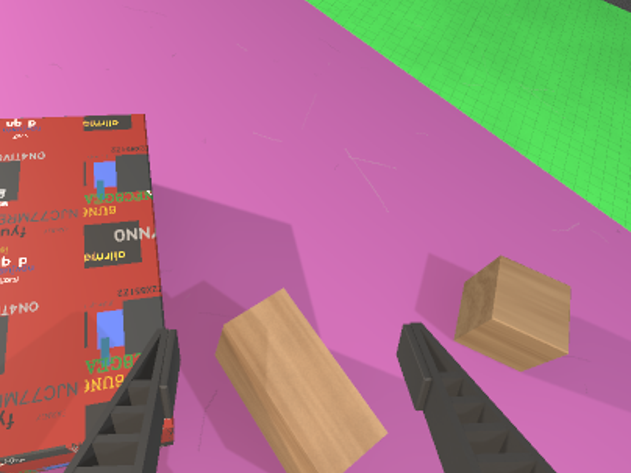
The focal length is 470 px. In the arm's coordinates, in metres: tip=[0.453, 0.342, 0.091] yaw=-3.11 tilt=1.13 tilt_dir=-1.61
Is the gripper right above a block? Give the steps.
Block: pixel (297, 392)
Where the gripper would land, going straight down: (261, 379)
Offset right in the picture ≈ 0.013 m
Offset up in the picture ≈ -0.004 m
Picture right, in the arm's axes = (cos(yaw), sin(yaw)) = (cos(-3.11), sin(-3.11)) = (-1.000, -0.032)
Picture up, in the arm's axes = (-sin(yaw), cos(yaw)) = (0.032, -1.000)
Move = offset right · picture right + offset up · picture up = 0.013 · (-1.000, -0.032) + (-0.004) · (0.032, -1.000) = (-0.013, 0.004) m
Target = tip + move = (0.453, 0.342) + (-0.013, 0.004) = (0.440, 0.346) m
Length of the move = √((-0.013)² + 0.004²) = 0.014 m
Lined up (within 0.02 m)? 0.014 < 0.02, so yes
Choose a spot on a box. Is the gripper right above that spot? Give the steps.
Box: pixel (0, 294)
Where the gripper would land, going straight down: (261, 379)
Offset right in the picture ≈ -0.094 m
Offset up in the picture ≈ 0.026 m
Picture right, in the arm's axes = (cos(yaw), sin(yaw)) = (cos(-3.11), sin(-3.11)) = (-1.000, -0.032)
Picture up, in the arm's axes = (-sin(yaw), cos(yaw)) = (0.032, -1.000)
Move = offset right · picture right + offset up · picture up = -0.094 · (-1.000, -0.032) + 0.026 · (0.032, -1.000) = (0.095, -0.023) m
Target = tip + move = (0.453, 0.342) + (0.095, -0.023) = (0.548, 0.319) m
Length of the move = √(0.095² + (-0.023)²) = 0.098 m
Lined up (within 0.02 m)? 0.098 ≥ 0.02, so no
